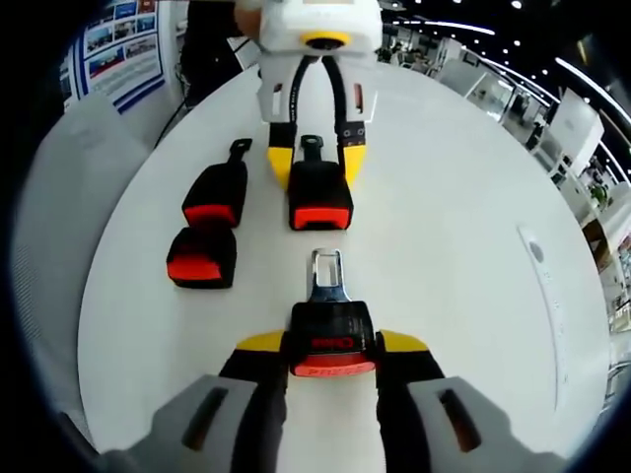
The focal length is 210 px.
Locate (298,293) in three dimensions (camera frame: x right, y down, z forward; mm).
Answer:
(-18, 39, 147)

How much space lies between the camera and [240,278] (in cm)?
14.9

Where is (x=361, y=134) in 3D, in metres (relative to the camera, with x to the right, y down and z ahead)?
(0.033, -0.092, 0.163)

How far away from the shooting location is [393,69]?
87.4cm

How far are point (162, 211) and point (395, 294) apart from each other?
0.812 ft

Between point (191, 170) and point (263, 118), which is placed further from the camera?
point (191, 170)

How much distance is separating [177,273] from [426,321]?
0.623 ft

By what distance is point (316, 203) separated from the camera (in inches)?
6.17

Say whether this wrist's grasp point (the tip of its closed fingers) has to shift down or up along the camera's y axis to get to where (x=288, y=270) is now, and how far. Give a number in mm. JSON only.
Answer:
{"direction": "up", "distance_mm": 39}

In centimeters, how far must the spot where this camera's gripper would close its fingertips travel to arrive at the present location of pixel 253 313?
5.5

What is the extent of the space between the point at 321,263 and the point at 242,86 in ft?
1.927

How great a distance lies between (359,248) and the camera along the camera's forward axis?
17.1 centimetres

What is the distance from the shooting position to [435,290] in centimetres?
15.4

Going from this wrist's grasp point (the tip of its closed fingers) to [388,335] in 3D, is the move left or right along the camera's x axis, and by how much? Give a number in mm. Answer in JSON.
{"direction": "right", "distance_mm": 31}

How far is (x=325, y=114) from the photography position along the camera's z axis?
1.041ft

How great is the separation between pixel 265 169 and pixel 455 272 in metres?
0.225

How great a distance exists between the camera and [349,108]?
0.146 meters

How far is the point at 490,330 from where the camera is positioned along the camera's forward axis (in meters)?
0.132

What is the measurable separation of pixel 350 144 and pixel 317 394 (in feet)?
0.640

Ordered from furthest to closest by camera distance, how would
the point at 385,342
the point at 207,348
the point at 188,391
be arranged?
the point at 207,348, the point at 385,342, the point at 188,391

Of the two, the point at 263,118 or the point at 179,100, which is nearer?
the point at 263,118

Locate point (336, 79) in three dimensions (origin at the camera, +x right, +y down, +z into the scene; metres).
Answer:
(0.011, -0.132, 0.133)

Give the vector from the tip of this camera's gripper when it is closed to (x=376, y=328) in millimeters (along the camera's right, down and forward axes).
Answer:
(34, 1, 10)

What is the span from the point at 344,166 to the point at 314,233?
6.7cm

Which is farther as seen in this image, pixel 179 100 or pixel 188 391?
pixel 179 100

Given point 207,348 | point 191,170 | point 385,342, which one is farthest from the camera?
point 191,170

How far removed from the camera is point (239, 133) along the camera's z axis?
0.880 ft
